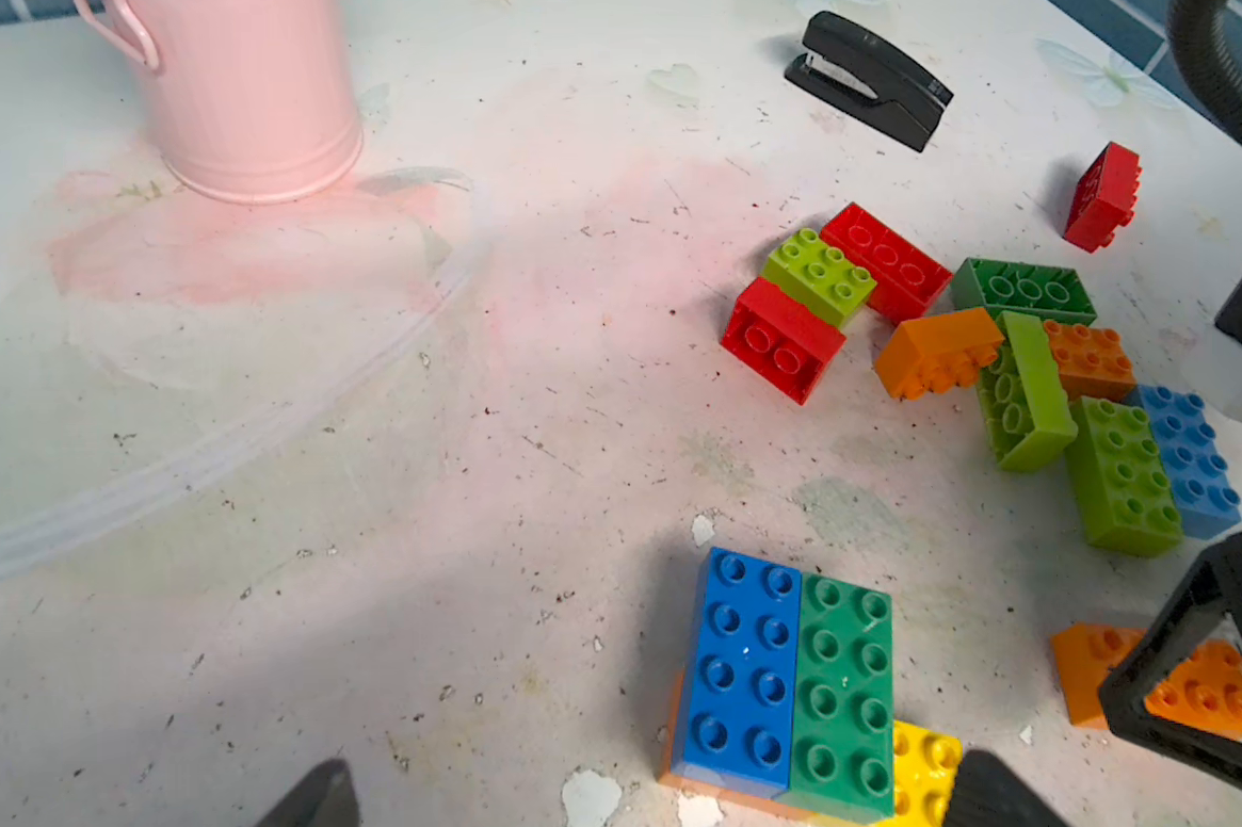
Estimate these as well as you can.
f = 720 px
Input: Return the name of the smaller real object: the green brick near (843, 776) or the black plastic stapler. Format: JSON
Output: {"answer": "green brick"}
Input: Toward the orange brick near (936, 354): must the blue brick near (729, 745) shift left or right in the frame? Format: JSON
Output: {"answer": "right"}
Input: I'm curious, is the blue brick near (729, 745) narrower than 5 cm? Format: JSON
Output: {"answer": true}
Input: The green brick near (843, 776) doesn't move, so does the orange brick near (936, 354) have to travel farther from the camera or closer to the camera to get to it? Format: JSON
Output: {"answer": "closer"}
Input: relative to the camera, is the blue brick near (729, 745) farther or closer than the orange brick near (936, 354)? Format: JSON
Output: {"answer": "closer"}
